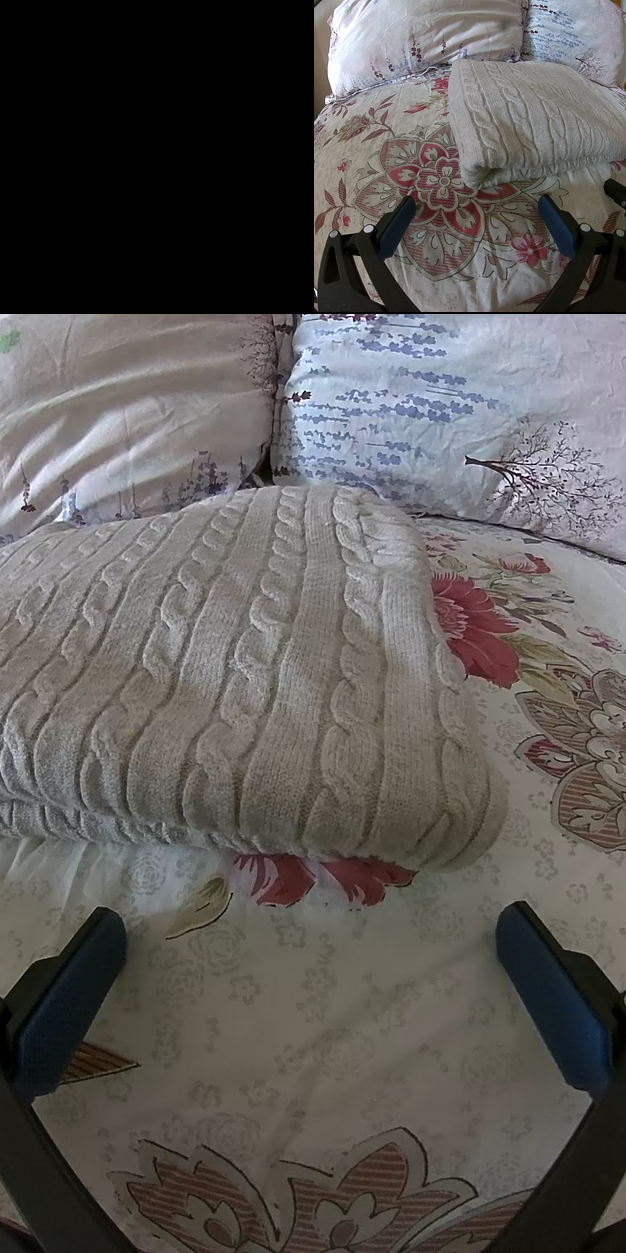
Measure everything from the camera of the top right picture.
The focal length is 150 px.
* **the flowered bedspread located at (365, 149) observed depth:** 159 mm
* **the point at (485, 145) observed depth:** 95 mm
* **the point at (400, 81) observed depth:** 281 mm
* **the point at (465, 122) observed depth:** 110 mm
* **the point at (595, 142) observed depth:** 93 mm
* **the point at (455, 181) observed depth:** 125 mm
